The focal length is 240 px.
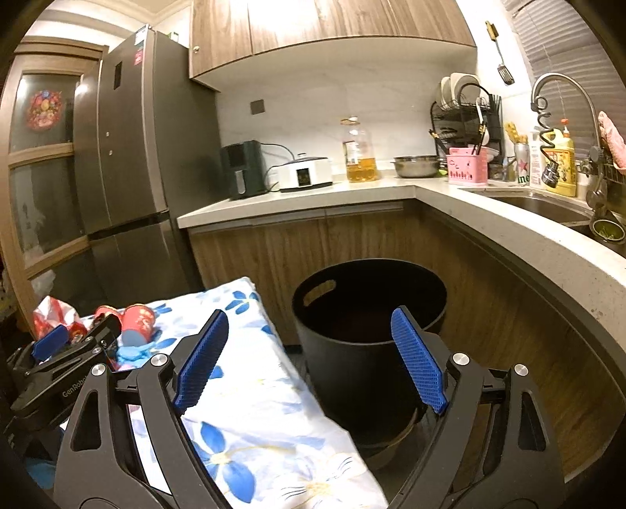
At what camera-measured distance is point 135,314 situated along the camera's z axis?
1.125ft

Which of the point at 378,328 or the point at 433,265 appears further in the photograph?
the point at 433,265

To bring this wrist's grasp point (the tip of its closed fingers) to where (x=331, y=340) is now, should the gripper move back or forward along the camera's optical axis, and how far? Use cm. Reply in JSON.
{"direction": "forward", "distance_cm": 10.4}

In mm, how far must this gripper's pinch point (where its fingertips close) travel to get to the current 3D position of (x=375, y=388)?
194

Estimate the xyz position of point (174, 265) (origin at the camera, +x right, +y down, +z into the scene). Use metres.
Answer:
(-0.571, 0.068, 0.889)

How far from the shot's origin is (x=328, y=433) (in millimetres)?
199

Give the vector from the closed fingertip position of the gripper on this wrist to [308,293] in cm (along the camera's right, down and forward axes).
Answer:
(-0.3, 3.9, 27.4)

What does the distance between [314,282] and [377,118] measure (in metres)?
1.189

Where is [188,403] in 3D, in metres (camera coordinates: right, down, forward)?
(-0.042, 0.053, 0.062)

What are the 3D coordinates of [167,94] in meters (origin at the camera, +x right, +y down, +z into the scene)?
(-0.656, -0.711, 0.773)

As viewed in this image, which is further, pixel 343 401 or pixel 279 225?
pixel 279 225

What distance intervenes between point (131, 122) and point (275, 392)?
1.074 m

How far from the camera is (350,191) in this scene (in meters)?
0.806

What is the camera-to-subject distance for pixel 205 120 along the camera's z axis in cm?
113.2

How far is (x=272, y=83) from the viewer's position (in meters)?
1.176

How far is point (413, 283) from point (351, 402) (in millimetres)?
217

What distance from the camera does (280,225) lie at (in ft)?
2.933

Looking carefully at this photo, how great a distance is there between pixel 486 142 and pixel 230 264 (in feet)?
4.018

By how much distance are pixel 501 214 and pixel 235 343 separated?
48.4 cm

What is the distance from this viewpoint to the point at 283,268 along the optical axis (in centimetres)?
95.1

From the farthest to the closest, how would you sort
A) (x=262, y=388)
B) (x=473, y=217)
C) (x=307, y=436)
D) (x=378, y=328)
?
(x=378, y=328) → (x=473, y=217) → (x=262, y=388) → (x=307, y=436)

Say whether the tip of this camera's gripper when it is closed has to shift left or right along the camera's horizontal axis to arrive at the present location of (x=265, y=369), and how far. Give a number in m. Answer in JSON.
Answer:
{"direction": "left", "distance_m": 0.065}

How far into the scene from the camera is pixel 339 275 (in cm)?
42.3

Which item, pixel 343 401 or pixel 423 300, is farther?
pixel 423 300

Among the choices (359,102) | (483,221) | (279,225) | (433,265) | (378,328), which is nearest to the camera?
(483,221)

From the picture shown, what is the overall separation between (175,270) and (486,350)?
107.6 cm

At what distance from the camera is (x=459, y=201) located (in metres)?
0.428
